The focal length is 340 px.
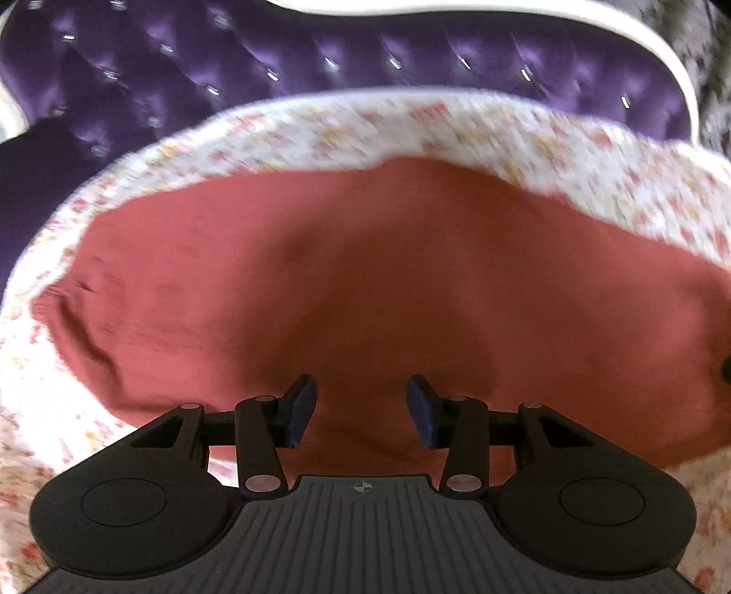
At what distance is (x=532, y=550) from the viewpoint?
3.9 centimetres

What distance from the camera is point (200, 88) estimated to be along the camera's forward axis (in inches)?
15.80

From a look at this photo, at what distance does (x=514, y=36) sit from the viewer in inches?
12.95

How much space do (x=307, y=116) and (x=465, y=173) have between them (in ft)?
0.782

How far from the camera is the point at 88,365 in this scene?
17.2cm

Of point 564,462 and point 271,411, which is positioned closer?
point 564,462

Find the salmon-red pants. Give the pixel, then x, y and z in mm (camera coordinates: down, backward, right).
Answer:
(357,283), at (-13, -189, -5)

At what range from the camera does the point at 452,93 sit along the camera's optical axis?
0.393 m

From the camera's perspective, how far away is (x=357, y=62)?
0.401 m

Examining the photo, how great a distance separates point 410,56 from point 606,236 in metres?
0.362

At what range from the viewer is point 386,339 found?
0.171 metres

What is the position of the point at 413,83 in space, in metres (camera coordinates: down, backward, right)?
(-0.323, -0.412, 0.069)

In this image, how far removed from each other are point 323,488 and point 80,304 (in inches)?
10.33

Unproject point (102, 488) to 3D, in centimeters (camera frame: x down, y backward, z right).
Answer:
(3.6, -4.6, -5.3)

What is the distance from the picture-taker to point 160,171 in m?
0.327

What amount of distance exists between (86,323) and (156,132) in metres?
0.395

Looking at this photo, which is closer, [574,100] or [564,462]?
[564,462]

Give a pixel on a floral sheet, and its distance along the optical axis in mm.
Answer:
(570, 151), 305 mm

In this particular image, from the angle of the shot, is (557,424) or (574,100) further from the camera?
(574,100)
